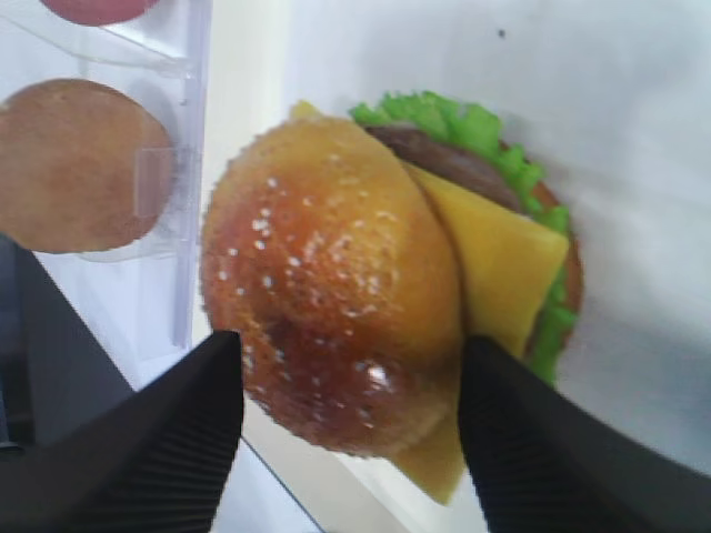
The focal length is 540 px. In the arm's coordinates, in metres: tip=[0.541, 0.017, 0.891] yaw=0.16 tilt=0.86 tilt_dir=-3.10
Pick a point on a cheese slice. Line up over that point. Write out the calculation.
Cheese slice: pixel (489, 260)
Spot straight below the gripper: (356, 361)
Gap right in the image ≈ 0.016 m
Gap up in the image ≈ 0.023 m
Image right, in the arm's axes = (cos(yaw), sin(yaw)) = (cos(0.16), sin(0.16)) = (0.987, 0.159)
Image up, in the arm's axes = (-sin(yaw), cos(yaw)) = (-0.159, 0.987)
Move = gap right * image right + gap up * image up = 0.016 * (0.987, 0.159) + 0.023 * (-0.159, 0.987) = (0.012, 0.025) m
Target = tip + move = (0.541, 0.017) + (0.012, 0.025) = (0.553, 0.042) m
Length of the move = sqrt(0.012^2 + 0.025^2) = 0.028 m
Lined up already (within 0.02 m)? 0.028 >= 0.02, so no
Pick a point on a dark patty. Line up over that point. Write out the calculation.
Dark patty: pixel (439, 161)
Spot straight below the gripper: (356, 361)
Gap right in the image ≈ -0.004 m
Gap up in the image ≈ 0.042 m
Image right, in the arm's axes = (cos(yaw), sin(yaw)) = (cos(0.16), sin(0.16)) = (0.987, 0.159)
Image up, in the arm's axes = (-sin(yaw), cos(yaw)) = (-0.159, 0.987)
Move = gap right * image right + gap up * image up = -0.004 * (0.987, 0.159) + 0.042 * (-0.159, 0.987) = (-0.011, 0.041) m
Target = tip + move = (0.541, 0.017) + (-0.011, 0.041) = (0.530, 0.058) m
Length of the move = sqrt((-0.011)^2 + 0.041^2) = 0.042 m
Lined up already (within 0.02 m)? 0.042 >= 0.02, so no
